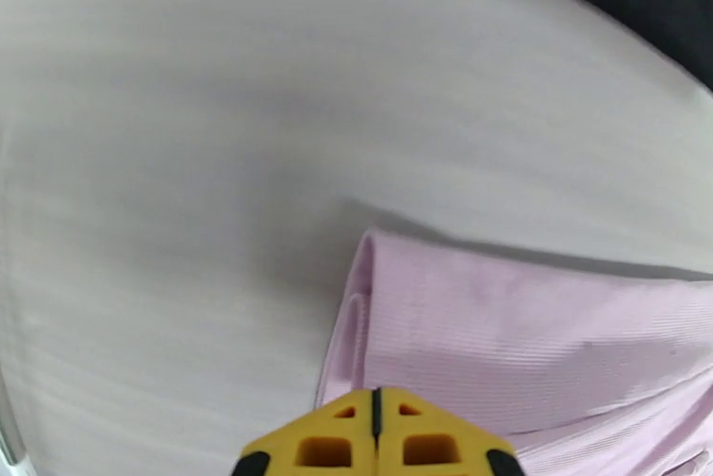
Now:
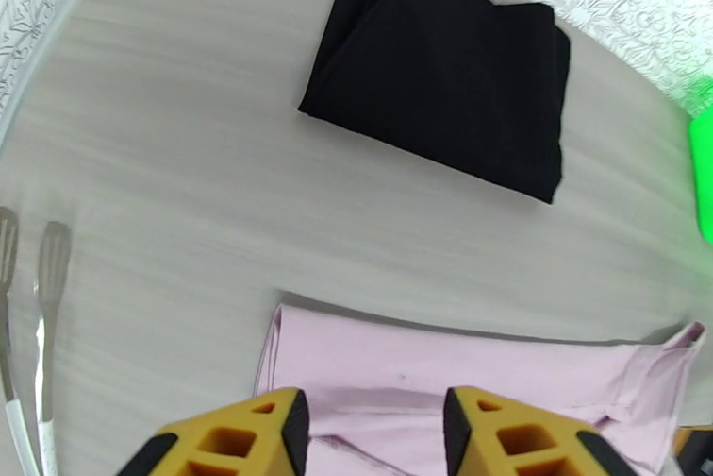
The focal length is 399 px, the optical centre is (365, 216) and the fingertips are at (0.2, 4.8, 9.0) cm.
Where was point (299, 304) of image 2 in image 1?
[395, 232]
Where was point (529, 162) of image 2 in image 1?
[684, 13]
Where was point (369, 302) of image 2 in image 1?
[500, 229]
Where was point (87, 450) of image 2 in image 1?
out of view
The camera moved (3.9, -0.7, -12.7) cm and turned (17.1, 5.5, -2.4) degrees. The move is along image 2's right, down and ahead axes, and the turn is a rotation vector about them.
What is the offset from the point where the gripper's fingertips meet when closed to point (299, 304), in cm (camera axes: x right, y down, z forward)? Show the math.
Match in image 1: (395, 232)
Lens distortion: small
Corrected for the turn = (395, 232) rotated by (-17.1, -5.5, 2.4) degrees = (354, 357)
Shift in x = 354 - 299 = 55 px
Pixels from centre = 354 - 365 = -11 px
Depth = (focal length * move right - pixels from centre * move ahead) / shift = (399 * 3.9 - (-11) * (-12.7)) / 55 = (1556.1 - 139.7) / 55 = 1416.4 / 55 = 25.8 cm
Right of the camera ≈ -4.4 cm
Down from the camera ≈ 5.9 cm
Offset = (right, down, depth) - fingertips = (-4.4, 5.9, 25.8) - (0.2, 4.8, 9.0) = (-4.6, 1.1, 16.8) cm
Between the fingers? no
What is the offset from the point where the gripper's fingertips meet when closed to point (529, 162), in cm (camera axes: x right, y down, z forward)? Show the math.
Match in image 1: (684, 13)
Lens distortion: too large to triangulate
Depth by eye ≈ 30.5 cm
Right of the camera ≈ 13.5 cm
Down from the camera ≈ -4.4 cm
Offset = (right, down, depth) - fingertips = (13.5, -4.4, 30.5) - (0.2, 4.8, 9.0) = (13.3, -9.2, 21.5) cm
Between the fingers? no
